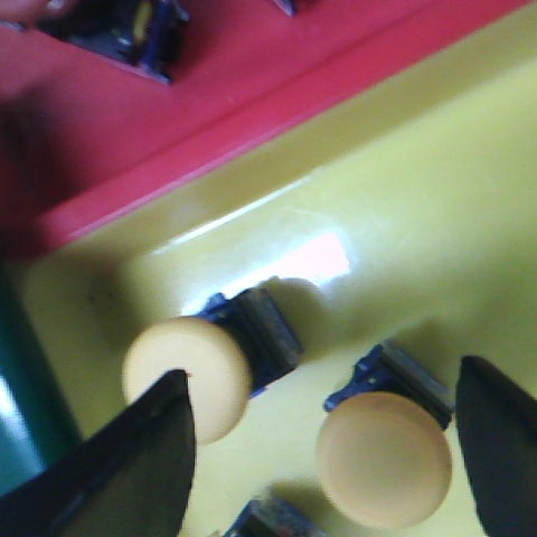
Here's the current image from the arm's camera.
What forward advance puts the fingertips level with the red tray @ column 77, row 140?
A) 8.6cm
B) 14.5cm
B

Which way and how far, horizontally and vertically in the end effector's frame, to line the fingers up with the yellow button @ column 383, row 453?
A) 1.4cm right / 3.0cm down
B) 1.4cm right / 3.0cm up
A

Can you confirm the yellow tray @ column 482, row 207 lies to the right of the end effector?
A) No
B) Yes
B

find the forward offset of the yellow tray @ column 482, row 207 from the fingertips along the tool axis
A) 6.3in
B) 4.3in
B

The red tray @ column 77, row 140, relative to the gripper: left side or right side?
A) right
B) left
B

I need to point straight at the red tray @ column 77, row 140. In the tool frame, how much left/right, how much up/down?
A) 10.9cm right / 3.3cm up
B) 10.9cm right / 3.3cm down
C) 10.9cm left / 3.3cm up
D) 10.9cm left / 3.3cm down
C

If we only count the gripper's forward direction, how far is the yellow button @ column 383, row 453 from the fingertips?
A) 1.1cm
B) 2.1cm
B

